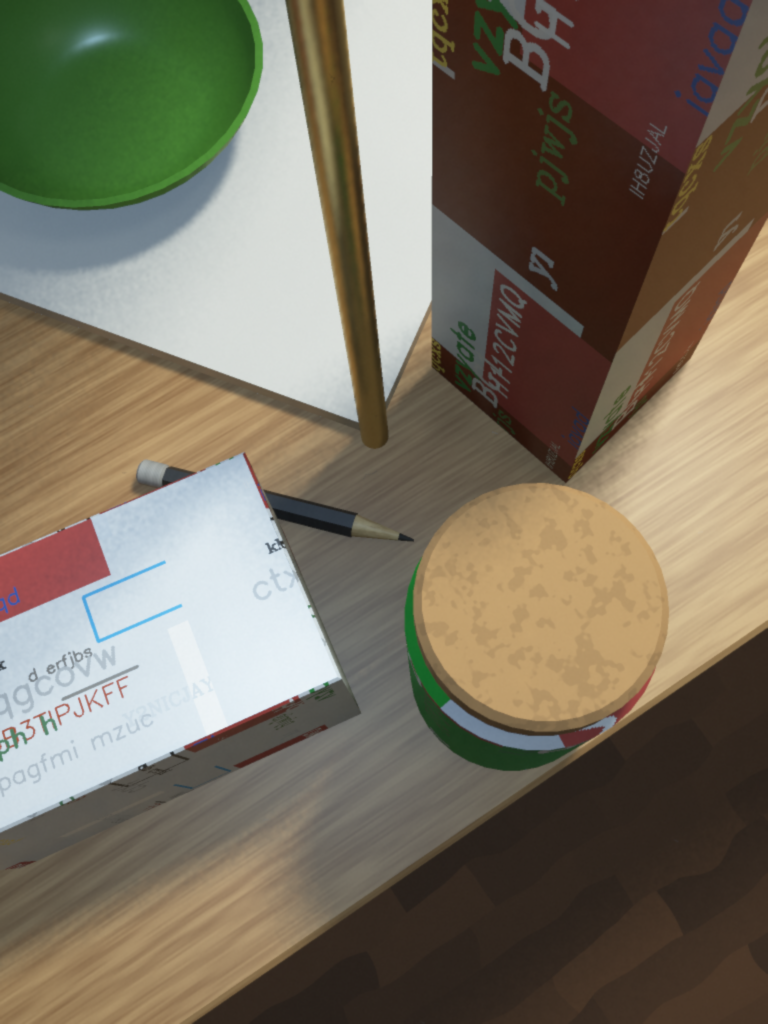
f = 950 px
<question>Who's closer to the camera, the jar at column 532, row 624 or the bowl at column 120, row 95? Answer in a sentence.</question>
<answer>Of the bowl at column 120, row 95 and the jar at column 532, row 624, the one nearer the lens is the jar.</answer>
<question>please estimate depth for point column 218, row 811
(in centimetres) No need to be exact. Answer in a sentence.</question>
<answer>The camera depth at point column 218, row 811 is 30 centimeters.</answer>
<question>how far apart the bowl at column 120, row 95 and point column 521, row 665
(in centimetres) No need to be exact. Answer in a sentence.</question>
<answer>The direct distance between the bowl at column 120, row 95 and point column 521, row 665 works out to 30 centimeters.</answer>
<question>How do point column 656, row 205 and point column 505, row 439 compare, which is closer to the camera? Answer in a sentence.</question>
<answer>For point column 656, row 205 versus point column 505, row 439, closer to the camera is point column 656, row 205.</answer>
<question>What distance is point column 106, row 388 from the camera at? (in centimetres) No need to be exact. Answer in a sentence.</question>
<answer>Along the camera's viewing axis, point column 106, row 388 is 36 centimeters out.</answer>
